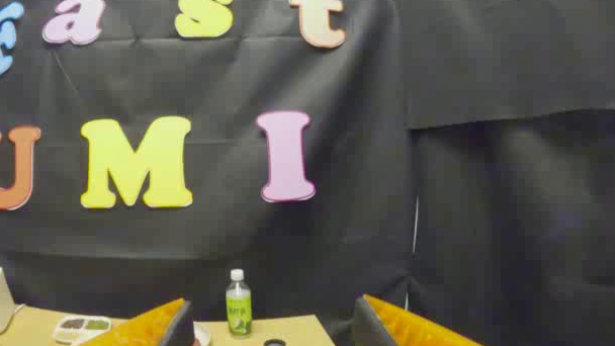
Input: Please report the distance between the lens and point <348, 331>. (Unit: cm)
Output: 107.1
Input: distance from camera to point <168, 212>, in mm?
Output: 918
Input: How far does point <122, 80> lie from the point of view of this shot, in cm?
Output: 87.4
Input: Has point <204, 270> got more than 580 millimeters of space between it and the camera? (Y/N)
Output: Y
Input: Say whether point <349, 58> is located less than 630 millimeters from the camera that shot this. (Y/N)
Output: N
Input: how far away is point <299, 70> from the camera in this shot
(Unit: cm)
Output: 103.8
